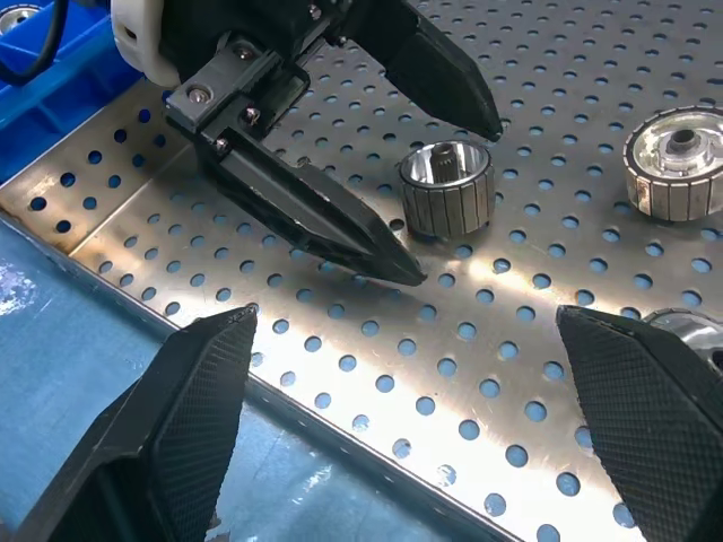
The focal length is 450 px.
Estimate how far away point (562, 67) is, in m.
0.239
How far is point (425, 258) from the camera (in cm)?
18.4
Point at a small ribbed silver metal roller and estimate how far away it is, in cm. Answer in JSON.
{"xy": [447, 175], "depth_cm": 17.8}
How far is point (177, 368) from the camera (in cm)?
7.1
